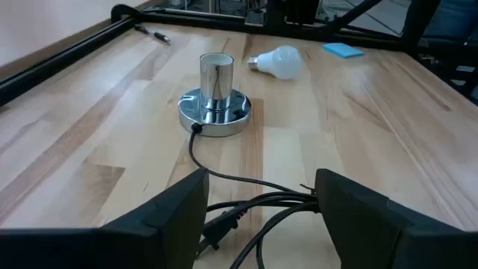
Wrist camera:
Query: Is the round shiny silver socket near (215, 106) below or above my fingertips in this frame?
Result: above
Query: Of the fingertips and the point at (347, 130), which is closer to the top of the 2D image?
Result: the point at (347, 130)
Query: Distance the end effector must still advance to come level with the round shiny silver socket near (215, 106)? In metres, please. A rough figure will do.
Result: 0.20 metres
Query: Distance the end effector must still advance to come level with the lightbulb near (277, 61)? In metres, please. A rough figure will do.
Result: 0.34 metres
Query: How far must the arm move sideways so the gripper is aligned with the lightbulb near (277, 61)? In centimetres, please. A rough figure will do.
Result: right 5 centimetres
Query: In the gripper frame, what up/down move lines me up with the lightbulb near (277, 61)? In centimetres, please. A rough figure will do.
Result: up 4 centimetres
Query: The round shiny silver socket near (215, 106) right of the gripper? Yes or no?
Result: no
